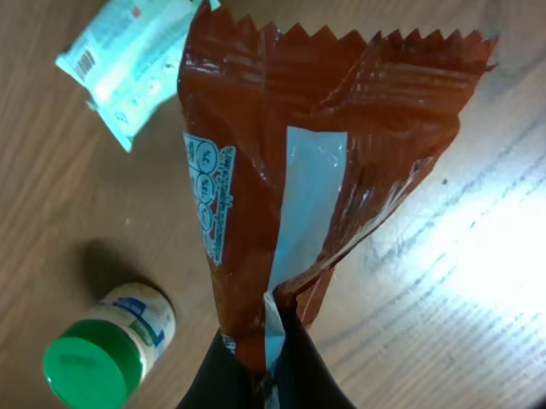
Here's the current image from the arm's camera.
Suppose you list the objects from nearest to farthest relative to the camera. Is the orange-red snack packet at (x=320, y=162) listed earlier than the light teal packet at (x=134, y=49)?
(A) yes
(B) no
=> (A)
Suppose the orange-red snack packet at (x=320, y=162) leans over sideways onto the light teal packet at (x=134, y=49). Which side of the orange-red snack packet at (x=320, y=162) should be propped, right or left, camera's view?
(A) left
(B) right
=> (A)
If the image were rotated 180 degrees in its own plane, which side of the orange-red snack packet at (x=320, y=162) would the green-capped bottle at (x=108, y=351) be on, left or right?
(A) left
(B) right
=> (B)
